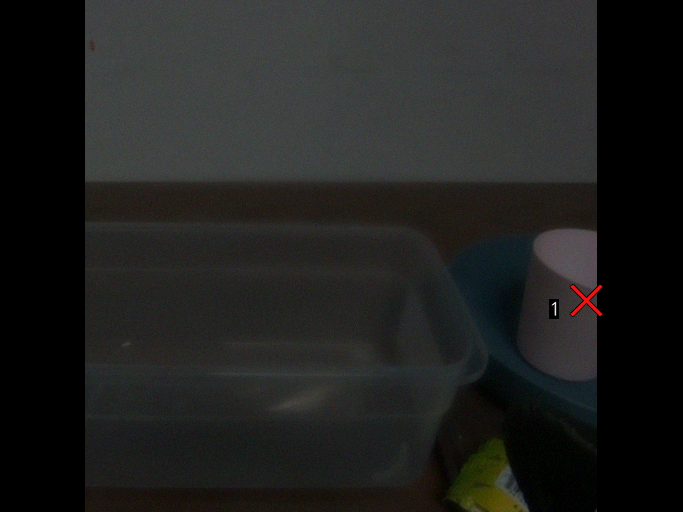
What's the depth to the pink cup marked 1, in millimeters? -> 267 millimetres
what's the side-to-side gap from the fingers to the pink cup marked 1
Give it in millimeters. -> right by 175 millimetres
